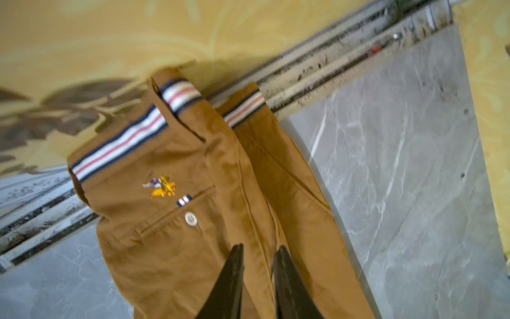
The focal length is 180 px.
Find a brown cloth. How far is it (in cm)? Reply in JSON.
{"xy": [192, 187], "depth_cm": 18.7}
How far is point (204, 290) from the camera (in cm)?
21.3
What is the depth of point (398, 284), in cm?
28.6
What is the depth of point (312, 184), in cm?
22.7
